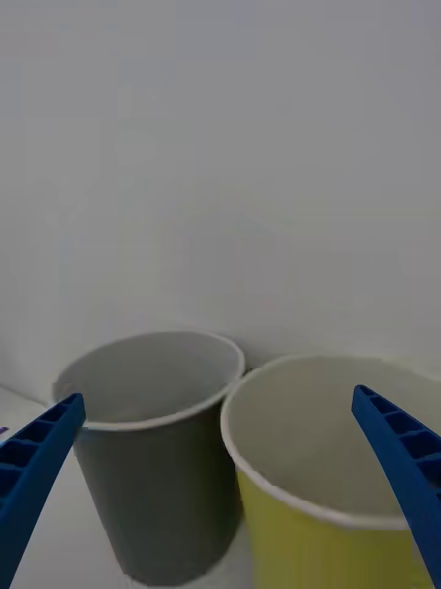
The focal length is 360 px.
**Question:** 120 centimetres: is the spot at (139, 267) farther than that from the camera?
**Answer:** no

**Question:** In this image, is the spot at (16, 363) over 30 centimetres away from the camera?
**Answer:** yes

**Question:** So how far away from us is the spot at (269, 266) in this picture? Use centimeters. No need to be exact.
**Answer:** 41 centimetres

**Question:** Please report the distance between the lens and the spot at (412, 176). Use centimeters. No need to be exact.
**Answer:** 32 centimetres

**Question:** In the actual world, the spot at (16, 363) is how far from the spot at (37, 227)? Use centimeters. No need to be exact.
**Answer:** 33 centimetres

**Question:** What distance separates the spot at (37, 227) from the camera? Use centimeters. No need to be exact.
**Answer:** 60 centimetres

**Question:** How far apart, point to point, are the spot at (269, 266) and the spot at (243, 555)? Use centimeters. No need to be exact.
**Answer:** 34 centimetres

